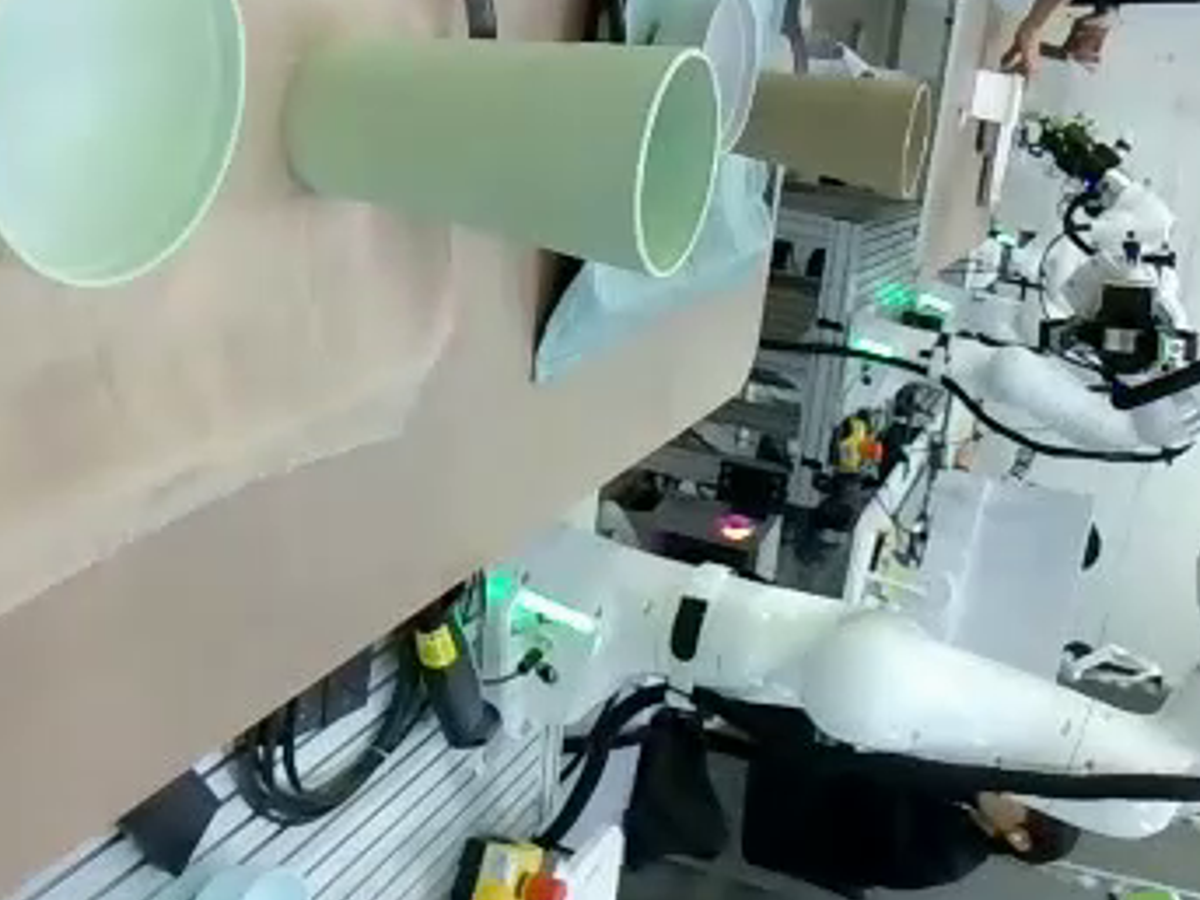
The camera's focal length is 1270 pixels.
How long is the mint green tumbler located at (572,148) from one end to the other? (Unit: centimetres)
Maybe 17.5 centimetres.
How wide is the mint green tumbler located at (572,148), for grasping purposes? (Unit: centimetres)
Roughly 7.2 centimetres.
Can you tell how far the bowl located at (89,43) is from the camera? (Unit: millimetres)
About 349 millimetres.
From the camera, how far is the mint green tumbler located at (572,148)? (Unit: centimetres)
I'd say 44.2 centimetres.
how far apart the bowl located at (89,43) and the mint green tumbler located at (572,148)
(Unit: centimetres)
That's roughly 17.3 centimetres.
